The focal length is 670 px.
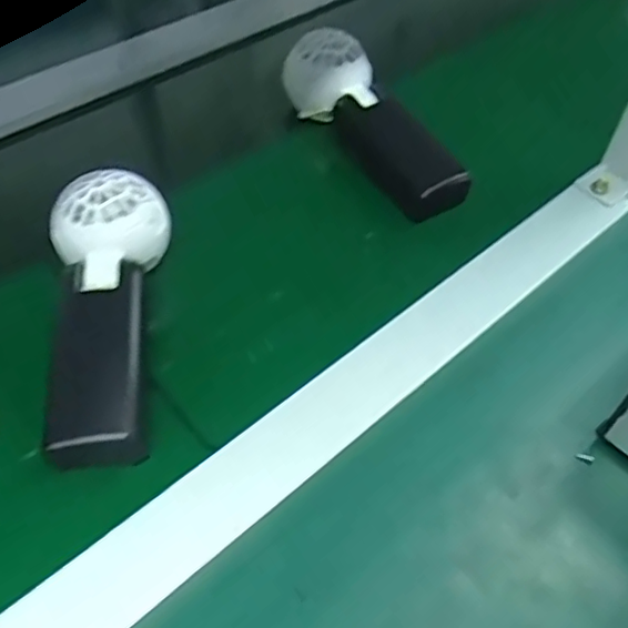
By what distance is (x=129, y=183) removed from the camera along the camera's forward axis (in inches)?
14.82

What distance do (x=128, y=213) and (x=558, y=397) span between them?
253 mm

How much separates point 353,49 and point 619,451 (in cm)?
32.0

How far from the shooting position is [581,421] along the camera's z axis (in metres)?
0.348

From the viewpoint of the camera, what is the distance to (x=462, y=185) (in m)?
0.447

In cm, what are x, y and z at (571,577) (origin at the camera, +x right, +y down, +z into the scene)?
(11.7, 12.0, 30.5)

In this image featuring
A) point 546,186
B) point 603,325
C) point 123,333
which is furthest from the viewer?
point 546,186

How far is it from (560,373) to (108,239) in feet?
0.844

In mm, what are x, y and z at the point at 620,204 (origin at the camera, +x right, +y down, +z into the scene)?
(210, -75, 458)

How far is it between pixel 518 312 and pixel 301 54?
9.75 inches

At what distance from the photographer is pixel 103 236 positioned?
14.37 inches

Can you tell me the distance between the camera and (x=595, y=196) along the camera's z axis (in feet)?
1.508

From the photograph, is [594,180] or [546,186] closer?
[594,180]

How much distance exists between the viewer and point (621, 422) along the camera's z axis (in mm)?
322

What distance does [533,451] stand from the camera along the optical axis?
0.334m

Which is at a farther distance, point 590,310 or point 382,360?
point 382,360

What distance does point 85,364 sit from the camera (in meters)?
0.334

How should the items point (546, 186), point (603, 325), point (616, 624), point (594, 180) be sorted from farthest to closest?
point (546, 186)
point (594, 180)
point (603, 325)
point (616, 624)

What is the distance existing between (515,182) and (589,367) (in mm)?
791

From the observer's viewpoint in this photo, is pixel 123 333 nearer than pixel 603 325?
Yes

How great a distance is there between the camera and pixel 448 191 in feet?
1.477

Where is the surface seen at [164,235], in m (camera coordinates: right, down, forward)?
(-0.086, -0.045, 0.388)
